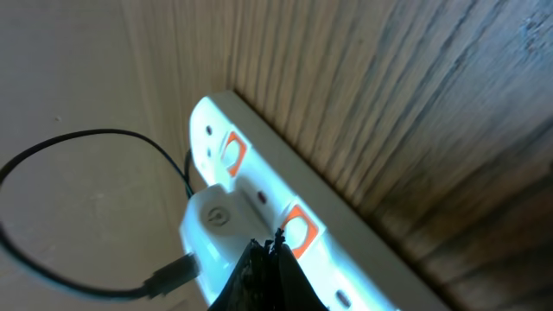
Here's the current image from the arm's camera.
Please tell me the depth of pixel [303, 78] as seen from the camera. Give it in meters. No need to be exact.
about 0.12 meters
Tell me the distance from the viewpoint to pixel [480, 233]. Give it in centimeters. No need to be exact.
about 8 centimeters
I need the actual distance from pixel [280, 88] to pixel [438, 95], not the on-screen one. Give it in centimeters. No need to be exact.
about 7 centimeters
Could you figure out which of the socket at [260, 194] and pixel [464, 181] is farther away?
the socket at [260, 194]
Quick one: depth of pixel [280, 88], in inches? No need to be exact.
about 5 inches
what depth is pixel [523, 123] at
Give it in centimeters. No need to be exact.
about 7 centimeters
